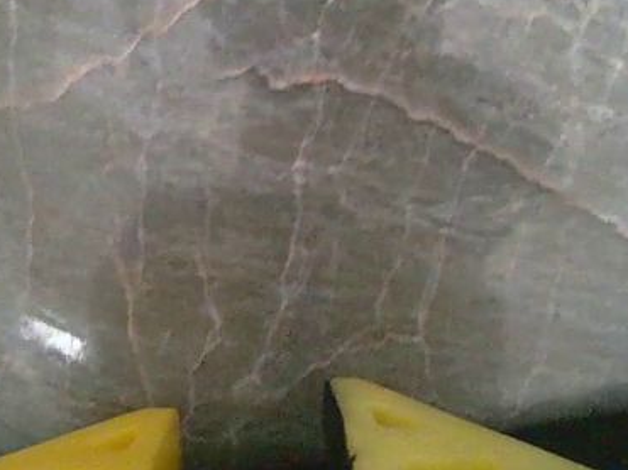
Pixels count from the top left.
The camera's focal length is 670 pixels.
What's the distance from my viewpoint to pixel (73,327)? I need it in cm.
Roughly 9.4 cm

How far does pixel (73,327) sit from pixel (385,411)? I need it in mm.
Roughly 44 mm

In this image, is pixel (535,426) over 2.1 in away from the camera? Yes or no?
Yes

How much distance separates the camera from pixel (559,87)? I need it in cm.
Roughly 8.4 cm

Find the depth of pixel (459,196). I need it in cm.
Roughly 8.8 cm

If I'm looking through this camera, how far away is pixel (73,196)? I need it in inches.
Roughly 3.5 in

